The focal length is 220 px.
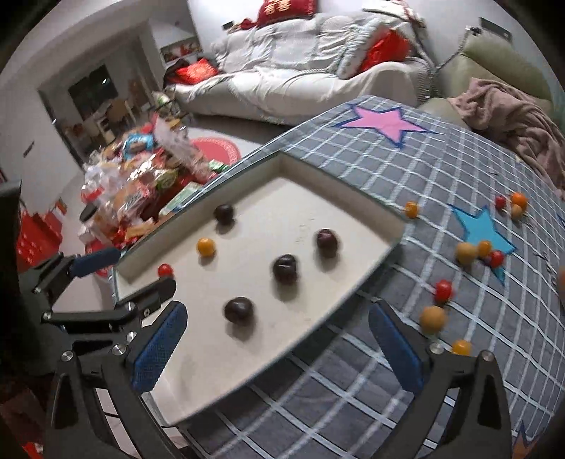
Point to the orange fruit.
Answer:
(206, 246)

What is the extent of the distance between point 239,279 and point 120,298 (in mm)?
148

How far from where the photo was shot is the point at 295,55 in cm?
129.3

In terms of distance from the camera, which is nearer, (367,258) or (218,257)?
(367,258)

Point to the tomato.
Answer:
(165, 270)

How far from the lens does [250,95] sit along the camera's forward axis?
125.7cm

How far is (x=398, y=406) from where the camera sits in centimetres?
11.9

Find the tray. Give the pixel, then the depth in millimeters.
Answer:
(339,191), 247 millimeters

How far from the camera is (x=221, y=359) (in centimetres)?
17.1

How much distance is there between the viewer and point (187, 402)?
0.15 meters

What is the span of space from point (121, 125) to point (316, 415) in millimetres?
5561

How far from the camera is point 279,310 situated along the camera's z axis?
191 mm

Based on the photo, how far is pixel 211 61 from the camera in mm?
1883

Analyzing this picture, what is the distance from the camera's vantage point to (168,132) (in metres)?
0.59

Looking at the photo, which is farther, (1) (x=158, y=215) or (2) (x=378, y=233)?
(1) (x=158, y=215)

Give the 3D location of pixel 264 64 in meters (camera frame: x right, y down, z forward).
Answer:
(-0.113, -1.613, 1.496)

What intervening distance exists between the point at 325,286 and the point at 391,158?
25.0 centimetres

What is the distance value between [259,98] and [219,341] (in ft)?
4.86

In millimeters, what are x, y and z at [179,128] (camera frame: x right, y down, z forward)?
(-377, -434, 695)
